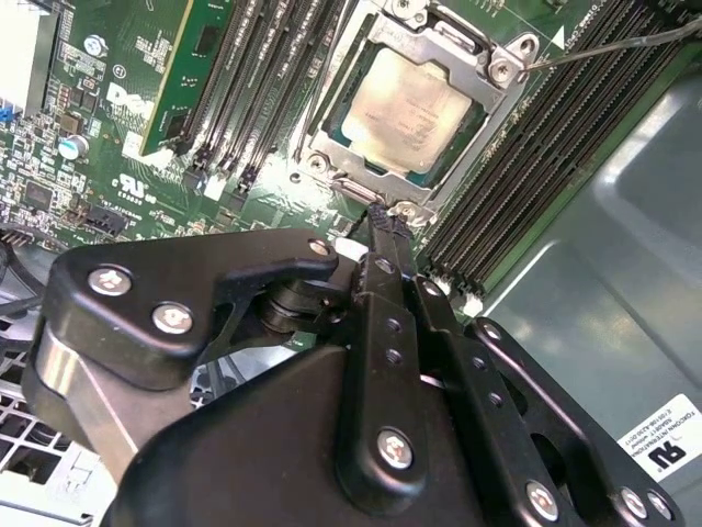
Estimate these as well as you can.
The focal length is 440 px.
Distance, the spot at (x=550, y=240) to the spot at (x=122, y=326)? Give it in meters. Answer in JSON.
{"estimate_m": 0.197}
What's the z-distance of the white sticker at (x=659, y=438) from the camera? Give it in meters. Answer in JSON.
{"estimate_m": 0.129}
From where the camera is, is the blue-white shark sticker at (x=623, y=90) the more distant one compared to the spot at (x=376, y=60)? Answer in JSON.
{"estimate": null}
